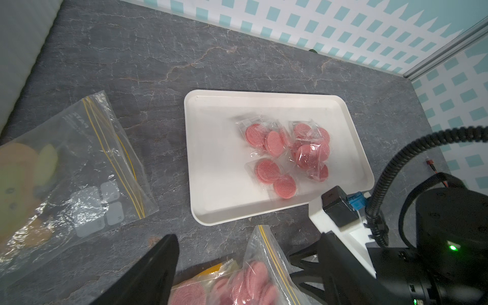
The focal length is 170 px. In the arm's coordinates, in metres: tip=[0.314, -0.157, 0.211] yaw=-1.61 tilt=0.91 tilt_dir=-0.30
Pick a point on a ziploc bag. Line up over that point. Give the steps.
Ziploc bag: pixel (75, 189)
Going straight down, the gripper lands at: (206, 232)
Gap right in the picture ≈ -0.185 m
Gap up in the picture ≈ 0.053 m
Picture right, in the arm's axes = (cos(yaw), sin(yaw)) = (cos(-1.61), sin(-1.61)) = (-0.039, -0.999)
Picture up, in the arm's axes = (-sin(yaw), cos(yaw)) = (0.999, -0.039)
Move = gap right × picture right + gap up × picture up = -0.185 × (-0.039, -0.999) + 0.053 × (0.999, -0.039) = (0.060, 0.183) m
Target = tip + move = (0.314, -0.157) + (0.060, 0.183) = (0.374, 0.026) m
Length of the move = √(0.060² + 0.183²) = 0.193 m
Lined up already (within 0.02 m)? 0.193 ≥ 0.02, so no
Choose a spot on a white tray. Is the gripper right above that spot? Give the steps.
White tray: pixel (226, 196)
Going straight down, the gripper lands at: (206, 232)
Gap right in the picture ≈ 0.028 m
Gap up in the picture ≈ 0.052 m
Picture right, in the arm's axes = (cos(yaw), sin(yaw)) = (cos(-1.61), sin(-1.61)) = (-0.039, -0.999)
Picture up, in the arm's axes = (-sin(yaw), cos(yaw)) = (0.999, -0.039)
Move = gap right × picture right + gap up × picture up = 0.028 × (-0.039, -0.999) + 0.052 × (0.999, -0.039) = (0.051, -0.030) m
Target = tip + move = (0.314, -0.157) + (0.051, -0.030) = (0.365, -0.187) m
Length of the move = √(0.051² + (-0.030)²) = 0.059 m
Lined up (within 0.02 m)? 0.059 ≥ 0.02, so no
